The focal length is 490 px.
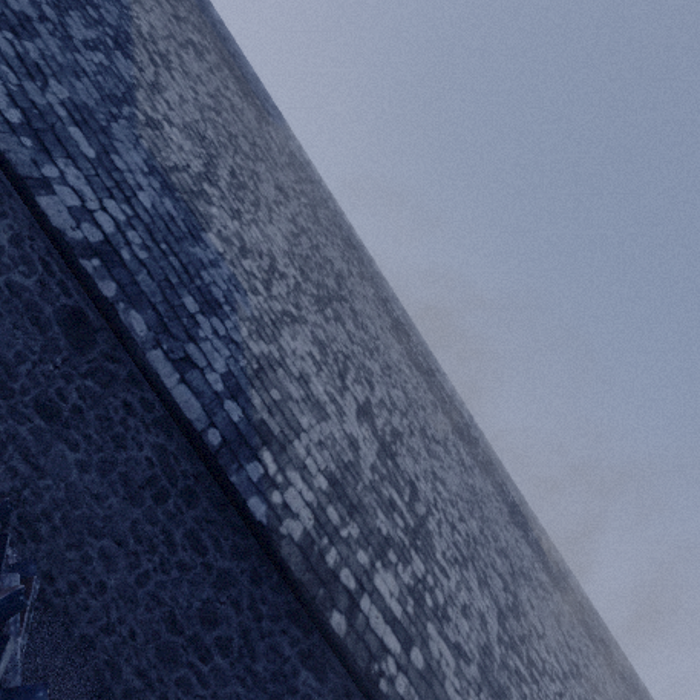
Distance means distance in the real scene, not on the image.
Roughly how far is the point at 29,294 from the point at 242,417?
10.6 ft

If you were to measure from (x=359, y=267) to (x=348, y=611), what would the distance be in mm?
9004

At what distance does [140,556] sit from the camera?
689 cm

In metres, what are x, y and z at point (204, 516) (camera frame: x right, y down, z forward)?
(-1.94, 2.24, 7.11)

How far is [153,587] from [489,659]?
275 inches

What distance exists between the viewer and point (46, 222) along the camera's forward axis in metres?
6.61

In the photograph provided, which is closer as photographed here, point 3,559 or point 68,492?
point 3,559

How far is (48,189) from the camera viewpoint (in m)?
6.78

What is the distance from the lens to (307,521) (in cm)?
782

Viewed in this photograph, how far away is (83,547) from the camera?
22.1 feet

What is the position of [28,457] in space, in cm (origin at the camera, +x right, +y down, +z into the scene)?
(-397, 130, 662)

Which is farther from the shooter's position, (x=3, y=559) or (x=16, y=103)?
(x=16, y=103)

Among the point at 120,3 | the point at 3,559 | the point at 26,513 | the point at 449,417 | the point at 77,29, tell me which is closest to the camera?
the point at 3,559

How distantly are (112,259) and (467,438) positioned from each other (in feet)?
36.5

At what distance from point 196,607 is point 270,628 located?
1052 millimetres

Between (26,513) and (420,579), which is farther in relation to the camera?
(420,579)

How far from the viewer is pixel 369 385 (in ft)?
37.2

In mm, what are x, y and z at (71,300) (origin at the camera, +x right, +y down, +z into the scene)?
(-3664, -683, 6804)

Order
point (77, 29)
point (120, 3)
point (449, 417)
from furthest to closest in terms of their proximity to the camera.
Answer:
1. point (449, 417)
2. point (120, 3)
3. point (77, 29)

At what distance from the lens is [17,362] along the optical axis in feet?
21.7

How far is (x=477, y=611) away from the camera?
34.9 ft

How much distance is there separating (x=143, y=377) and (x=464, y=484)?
911cm

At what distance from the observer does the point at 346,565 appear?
26.5 ft
